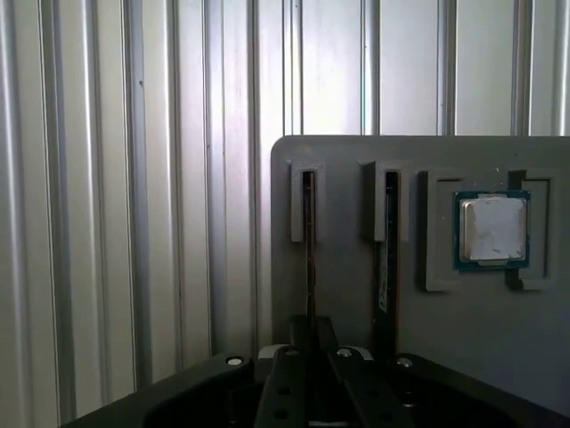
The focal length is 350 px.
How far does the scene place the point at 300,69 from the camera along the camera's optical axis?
175 millimetres

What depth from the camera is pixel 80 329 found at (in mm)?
180

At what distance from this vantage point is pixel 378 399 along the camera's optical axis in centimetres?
8.3

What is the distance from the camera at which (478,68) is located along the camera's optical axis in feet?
0.582

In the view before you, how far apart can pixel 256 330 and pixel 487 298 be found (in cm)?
11.8

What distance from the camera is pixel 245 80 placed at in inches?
6.89

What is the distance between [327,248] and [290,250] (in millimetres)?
18

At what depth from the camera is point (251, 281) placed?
18.1 centimetres

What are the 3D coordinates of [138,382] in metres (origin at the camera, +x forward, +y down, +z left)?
(0.183, 0.086, 0.077)

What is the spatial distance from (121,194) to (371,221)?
0.124 meters

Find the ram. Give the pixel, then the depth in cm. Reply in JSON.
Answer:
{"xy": [309, 242], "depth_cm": 16.5}

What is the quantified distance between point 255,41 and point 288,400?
6.32 inches

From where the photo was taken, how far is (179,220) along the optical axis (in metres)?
0.178

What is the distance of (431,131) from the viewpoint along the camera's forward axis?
0.583 ft

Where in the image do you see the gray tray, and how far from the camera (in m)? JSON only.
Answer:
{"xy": [463, 358], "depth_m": 0.178}

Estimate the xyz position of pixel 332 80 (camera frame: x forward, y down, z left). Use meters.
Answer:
(0.176, -0.069, -0.024)
